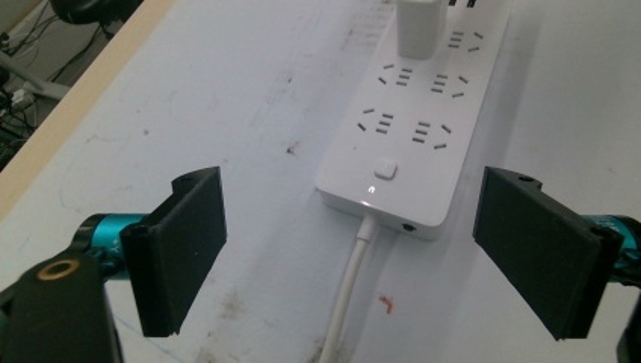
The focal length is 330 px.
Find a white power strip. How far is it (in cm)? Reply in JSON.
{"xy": [395, 158], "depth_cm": 21.1}
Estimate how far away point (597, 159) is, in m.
0.211
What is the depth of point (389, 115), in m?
0.226
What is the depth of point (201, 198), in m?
0.090
